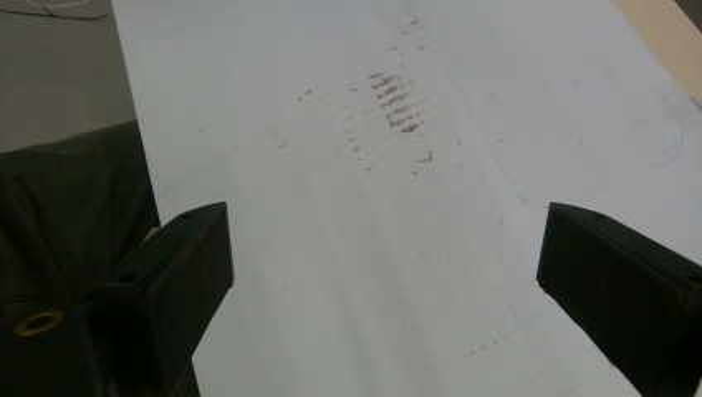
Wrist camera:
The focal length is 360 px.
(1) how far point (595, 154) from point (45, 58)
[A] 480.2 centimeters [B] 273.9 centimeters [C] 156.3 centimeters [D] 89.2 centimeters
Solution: C
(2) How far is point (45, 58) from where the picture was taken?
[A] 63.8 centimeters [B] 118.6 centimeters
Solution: B
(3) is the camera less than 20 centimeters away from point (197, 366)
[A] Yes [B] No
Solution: B
